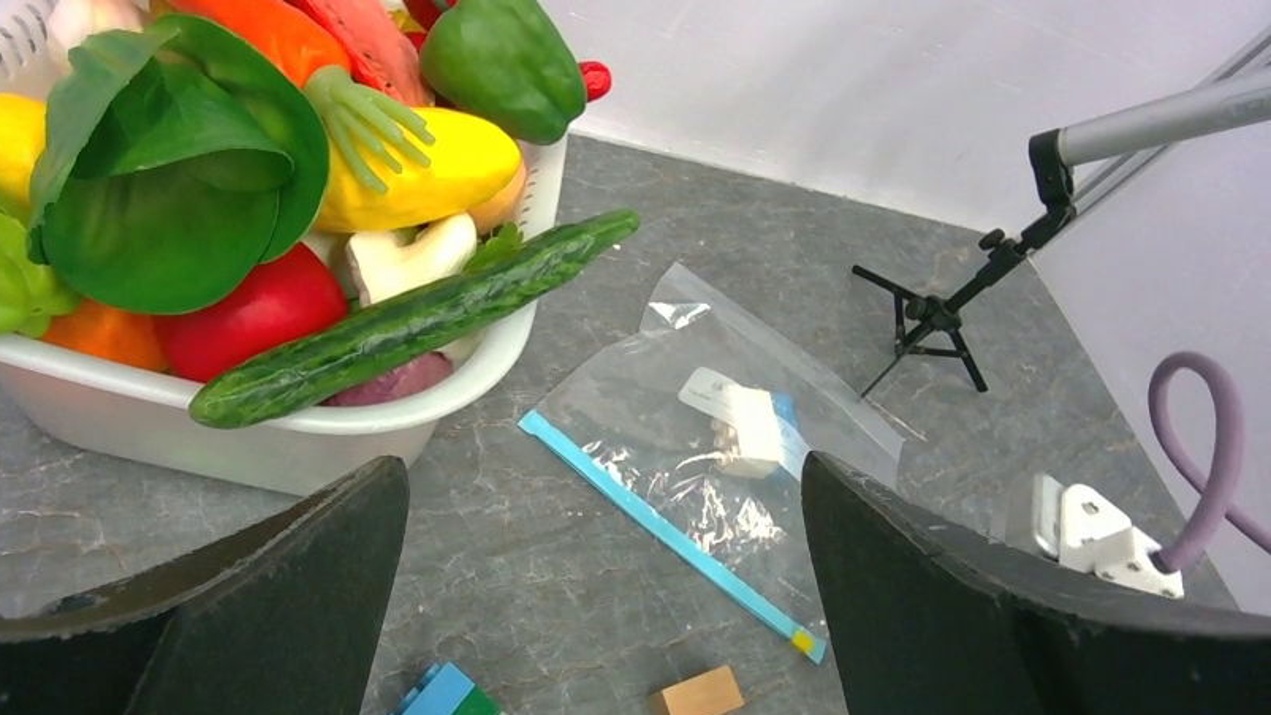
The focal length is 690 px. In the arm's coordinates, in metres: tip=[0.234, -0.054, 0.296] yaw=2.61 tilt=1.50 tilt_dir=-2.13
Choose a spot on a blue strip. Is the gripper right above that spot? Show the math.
Blue strip: pixel (532, 423)
Where the gripper would land: (425, 693)
Error right in the picture ≈ 0.054 m
Error up in the picture ≈ 0.188 m
Picture right, in the arm's axes = (cos(yaw), sin(yaw)) = (cos(2.61), sin(2.61)) = (-0.862, 0.507)
Picture up, in the arm's axes = (-sin(yaw), cos(yaw)) = (-0.507, -0.862)
Move = error right × picture right + error up × picture up = 0.054 × (-0.862, 0.507) + 0.188 × (-0.507, -0.862) = (-0.142, -0.135) m
Goal = tip + move = (0.234, -0.054) + (-0.142, -0.135) = (0.092, -0.189) m
Length of the move = √((-0.142)² + (-0.135)²) = 0.196 m
Lined up (within 0.02 m)? 0.196 ≥ 0.02, so no
